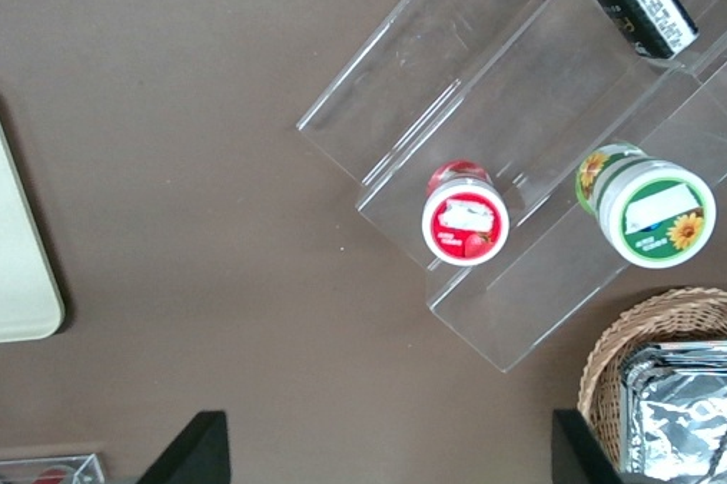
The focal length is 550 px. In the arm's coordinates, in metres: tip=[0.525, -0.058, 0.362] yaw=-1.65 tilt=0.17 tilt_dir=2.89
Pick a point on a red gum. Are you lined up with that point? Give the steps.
Red gum: at (464, 219)
Going straight down, the gripper lands at: (421, 215)
Offset right in the picture ≈ 0.026 m
Offset up in the picture ≈ -0.003 m
Picture right, in the arm's axes = (cos(yaw), sin(yaw)) = (cos(-1.65), sin(-1.65)) = (-0.079, -0.997)
Picture up, in the arm's axes = (-sin(yaw), cos(yaw)) = (0.997, -0.079)
Move = offset right * picture right + offset up * picture up = 0.026 * (-0.079, -0.997) + (-0.003) * (0.997, -0.079) = (-0.005, -0.026) m
New position = tip + move = (0.525, -0.058) + (-0.005, -0.026) = (0.520, -0.084) m
Distance to move = sqrt((-0.005)^2 + (-0.026)^2) = 0.026 m
Lined up (within 0.02 m)? 0.026 >= 0.02, so no
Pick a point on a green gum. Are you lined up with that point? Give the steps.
Green gum: at (654, 211)
Going straight down, the gripper lands at: (421, 215)
Offset right in the picture ≈ 0.120 m
Offset up in the picture ≈ 0.019 m
Picture right, in the arm's axes = (cos(yaw), sin(yaw)) = (cos(-1.65), sin(-1.65)) = (-0.079, -0.997)
Picture up, in the arm's axes = (-sin(yaw), cos(yaw)) = (0.997, -0.079)
Move = offset right * picture right + offset up * picture up = 0.120 * (-0.079, -0.997) + 0.019 * (0.997, -0.079) = (0.009, -0.121) m
New position = tip + move = (0.525, -0.058) + (0.009, -0.121) = (0.534, -0.179) m
Distance to move = sqrt(0.009^2 + (-0.121)^2) = 0.121 m
Lined up (within 0.02 m)? 0.121 >= 0.02, so no
